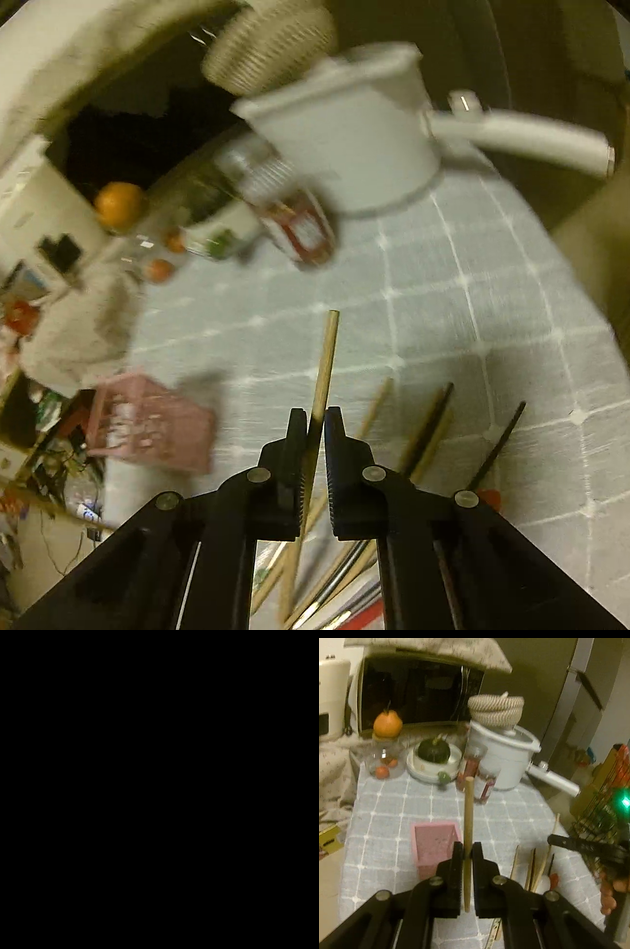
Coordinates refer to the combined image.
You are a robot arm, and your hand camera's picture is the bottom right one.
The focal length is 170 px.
How broad is the green squash located at 433,754 in cm?
Answer: 9.7
Report the point-to-point distance between the pink perforated holder located at 435,844 and the white spoon located at 542,882. Measure in cm.
Answer: 24.1
Which is nearer to the camera, would you say: the pink perforated holder located at 435,844 or the long handle located at 555,780?
Answer: pink perforated holder
